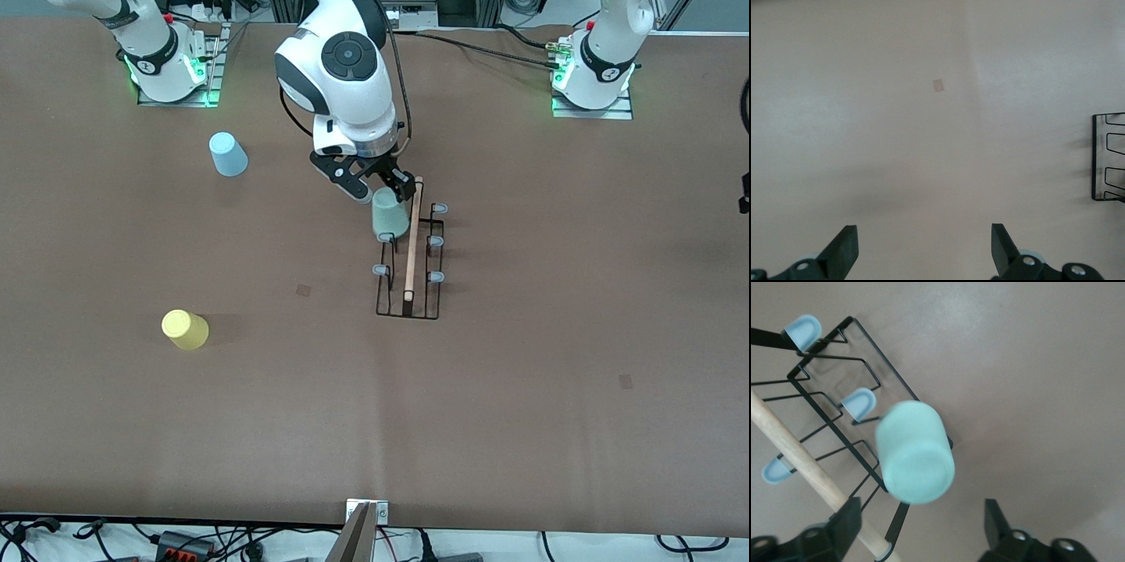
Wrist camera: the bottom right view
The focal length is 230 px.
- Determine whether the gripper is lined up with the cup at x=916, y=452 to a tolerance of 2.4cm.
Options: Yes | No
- No
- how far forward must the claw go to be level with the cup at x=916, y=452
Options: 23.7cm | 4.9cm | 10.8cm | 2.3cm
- 2.3cm
